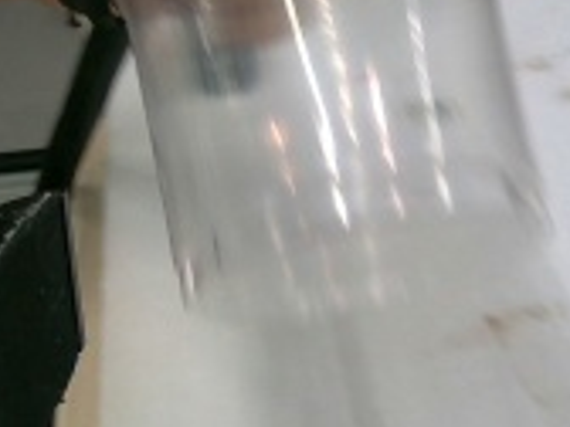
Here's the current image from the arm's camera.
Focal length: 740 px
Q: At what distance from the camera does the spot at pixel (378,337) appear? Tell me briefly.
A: Close to 26.6 cm.
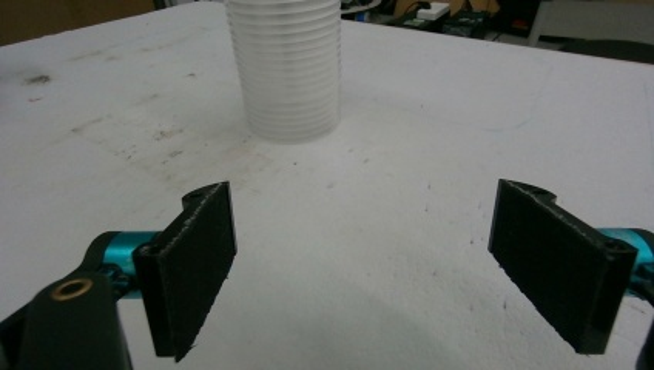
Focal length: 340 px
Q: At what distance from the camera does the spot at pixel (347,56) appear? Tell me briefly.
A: Close to 35.2 cm.
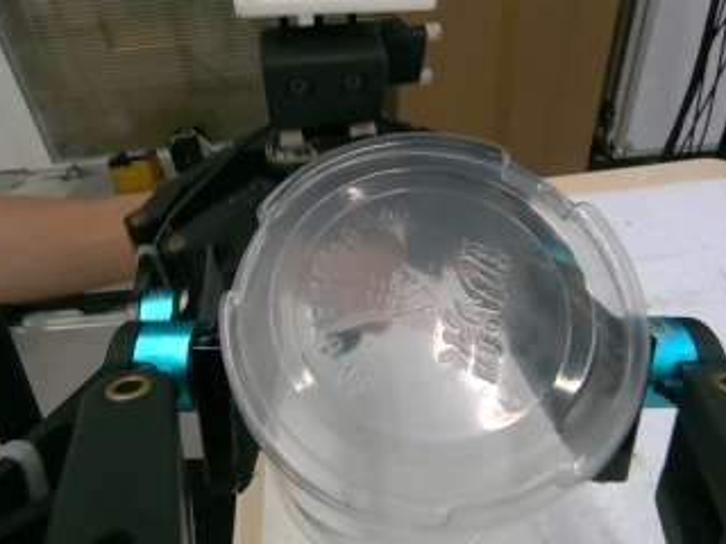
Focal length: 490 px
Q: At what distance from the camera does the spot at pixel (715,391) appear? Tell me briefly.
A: Close to 7.1 cm.
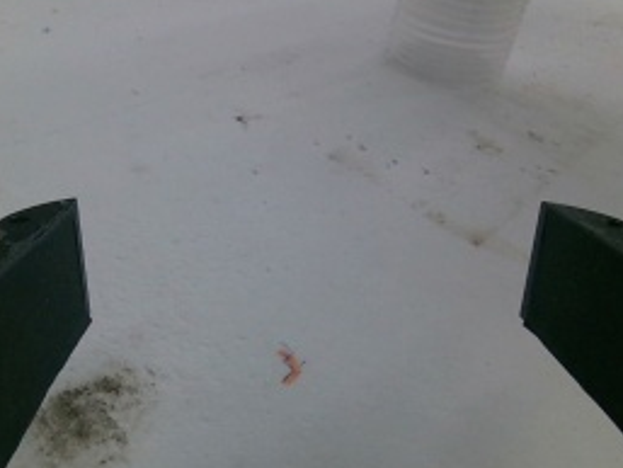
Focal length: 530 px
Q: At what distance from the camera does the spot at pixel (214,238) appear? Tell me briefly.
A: Close to 18.5 cm.
